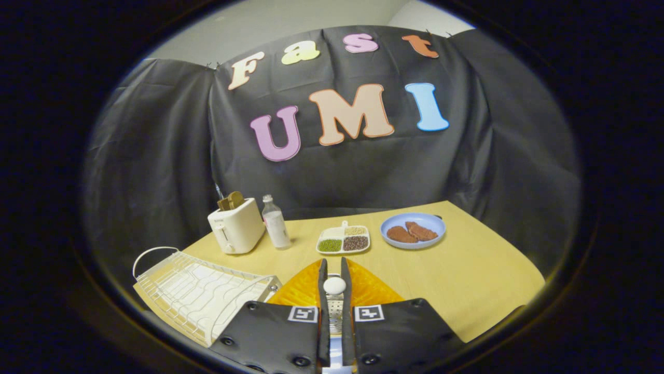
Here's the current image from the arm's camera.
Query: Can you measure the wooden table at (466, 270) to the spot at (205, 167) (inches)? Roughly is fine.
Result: 56 inches
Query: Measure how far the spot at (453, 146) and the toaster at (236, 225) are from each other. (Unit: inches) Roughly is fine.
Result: 39 inches
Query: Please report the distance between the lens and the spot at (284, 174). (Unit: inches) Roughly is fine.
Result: 35 inches
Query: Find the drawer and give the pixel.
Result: can't see any drawer
